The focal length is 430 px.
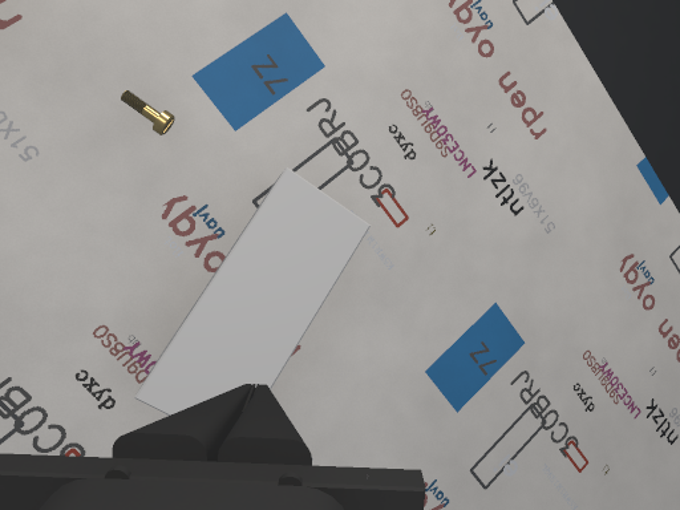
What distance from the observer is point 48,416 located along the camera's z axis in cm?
19.8

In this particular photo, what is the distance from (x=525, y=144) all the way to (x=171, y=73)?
206mm

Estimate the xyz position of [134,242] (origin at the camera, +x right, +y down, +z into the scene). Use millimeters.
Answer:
(-99, -6, 207)

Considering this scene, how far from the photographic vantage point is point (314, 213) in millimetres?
186

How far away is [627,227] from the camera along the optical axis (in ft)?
0.94

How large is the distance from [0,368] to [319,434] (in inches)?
6.05

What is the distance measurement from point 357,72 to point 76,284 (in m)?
0.18

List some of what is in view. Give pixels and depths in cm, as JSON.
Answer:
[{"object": "box", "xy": [258, 298], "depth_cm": 18.0}, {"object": "bolt", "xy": [149, 113], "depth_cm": 20.1}]

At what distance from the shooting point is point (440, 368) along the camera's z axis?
0.824ft

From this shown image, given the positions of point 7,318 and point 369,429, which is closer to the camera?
point 7,318

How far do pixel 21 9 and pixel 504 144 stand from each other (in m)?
0.26

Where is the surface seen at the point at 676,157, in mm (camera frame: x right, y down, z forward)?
(984, -285, 1254)

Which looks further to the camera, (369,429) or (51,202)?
(369,429)

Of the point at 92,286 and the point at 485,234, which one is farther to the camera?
the point at 485,234

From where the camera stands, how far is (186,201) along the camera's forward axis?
0.700 feet

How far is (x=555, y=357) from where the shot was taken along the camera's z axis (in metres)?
0.27

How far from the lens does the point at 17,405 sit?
19.4 cm

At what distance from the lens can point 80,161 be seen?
201 millimetres
